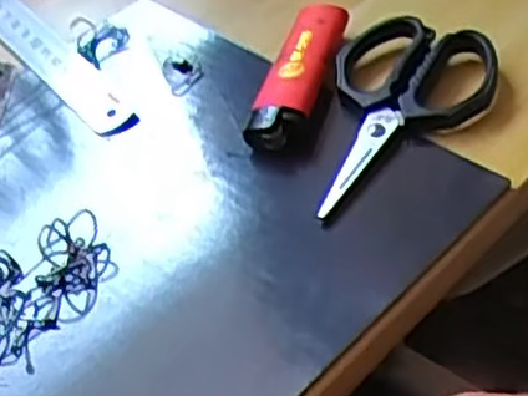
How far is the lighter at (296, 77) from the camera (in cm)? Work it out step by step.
Endpoints: (332, 4), (260, 150)
Physical size ~ 6.3 cm
Apparent size = sqrt((332 - 260)**2 + (150 - 4)**2) = 163 px
Focal length ~ 860 px
Depth = focal length * physical size / apparent size = 860 * 6.3 / 163 = 33.2 cm
